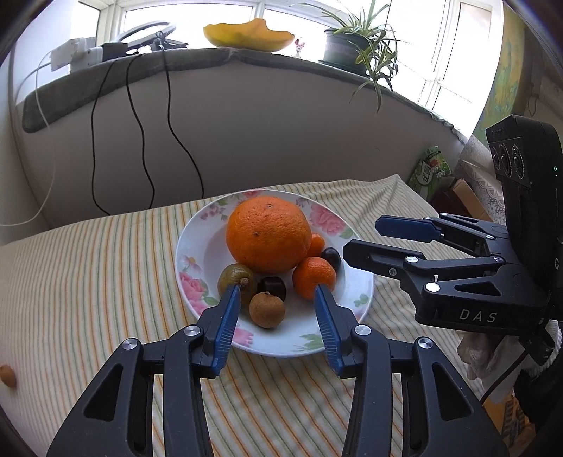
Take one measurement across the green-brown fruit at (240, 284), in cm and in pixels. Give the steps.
Actual size ≈ 2.9 cm
Edge pixels: (220, 275), (255, 291)
Apparent size = sqrt((255 - 220)^2 + (291 - 275)^2) = 38 px
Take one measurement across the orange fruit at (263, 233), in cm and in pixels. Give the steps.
Actual size ≈ 6.9 cm
Edge pixels: (228, 219), (307, 250)
Apparent size = sqrt((307 - 228)^2 + (250 - 219)^2) = 85 px
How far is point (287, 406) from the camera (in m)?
0.120
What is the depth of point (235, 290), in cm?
11.1
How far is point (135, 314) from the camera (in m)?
0.147
